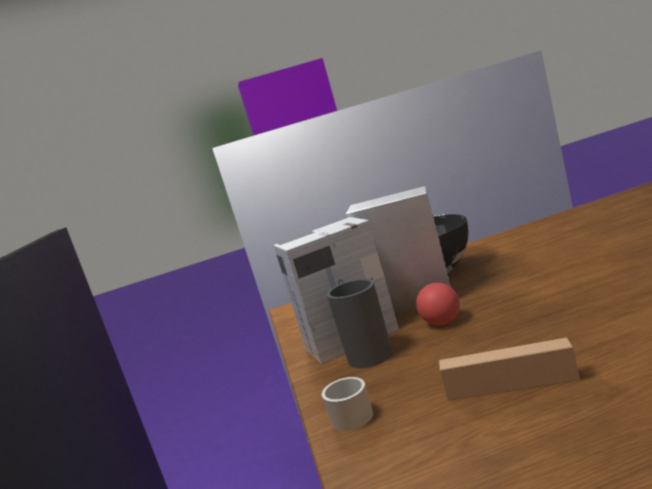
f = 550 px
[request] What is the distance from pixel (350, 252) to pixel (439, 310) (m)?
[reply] 0.139 meters
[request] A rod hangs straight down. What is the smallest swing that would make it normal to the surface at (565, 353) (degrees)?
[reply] 89 deg
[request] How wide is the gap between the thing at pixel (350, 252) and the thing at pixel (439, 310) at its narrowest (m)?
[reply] 0.033 meters
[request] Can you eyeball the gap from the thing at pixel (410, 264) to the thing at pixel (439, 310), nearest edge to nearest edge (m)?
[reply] 0.040 meters
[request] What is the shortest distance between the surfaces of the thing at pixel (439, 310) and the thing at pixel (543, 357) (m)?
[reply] 0.146 meters
